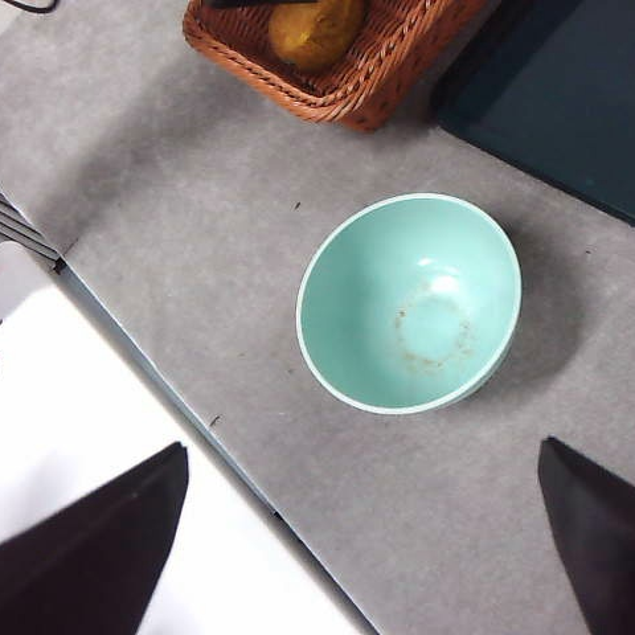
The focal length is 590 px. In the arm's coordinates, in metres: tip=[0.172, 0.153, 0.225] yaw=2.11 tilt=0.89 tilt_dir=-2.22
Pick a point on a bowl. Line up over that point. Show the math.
Bowl: at (406, 304)
Going straight down, the gripper lands at: (531, 538)
Gap right in the image ≈ -0.058 m
Gap up in the image ≈ 0.133 m
Image right, in the arm's axes = (cos(yaw), sin(yaw)) = (cos(2.11), sin(2.11)) = (-0.513, 0.858)
Image up, in the arm's axes = (-sin(yaw), cos(yaw)) = (-0.858, -0.513)
Move = gap right · image right + gap up · image up = -0.058 · (-0.513, 0.858) + 0.133 · (-0.858, -0.513) = (-0.084, -0.118) m
Target = tip + move = (0.172, 0.153) + (-0.084, -0.118) = (0.088, 0.035) m
Distance to move = √((-0.084)² + (-0.118)²) = 0.145 m
Already lined up (within 0.02 m)? 0.145 ≥ 0.02, so no
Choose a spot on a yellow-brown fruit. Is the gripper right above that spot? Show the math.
Yellow-brown fruit: at (315, 29)
Going straight down, the gripper lands at: (531, 538)
Gap right in the image ≈ -0.103 m
Gap up in the image ≈ 0.328 m
Image right, in the arm's axes = (cos(yaw), sin(yaw)) = (cos(2.11), sin(2.11)) = (-0.513, 0.858)
Image up, in the arm's axes = (-sin(yaw), cos(yaw)) = (-0.858, -0.513)
Move = gap right · image right + gap up · image up = -0.103 · (-0.513, 0.858) + 0.328 · (-0.858, -0.513) = (-0.229, -0.257) m
Target = tip + move = (0.172, 0.153) + (-0.229, -0.257) = (-0.057, -0.104) m
Distance to move = √((-0.229)² + (-0.257)²) = 0.344 m
Lined up (within 0.02 m)? 0.344 ≥ 0.02, so no
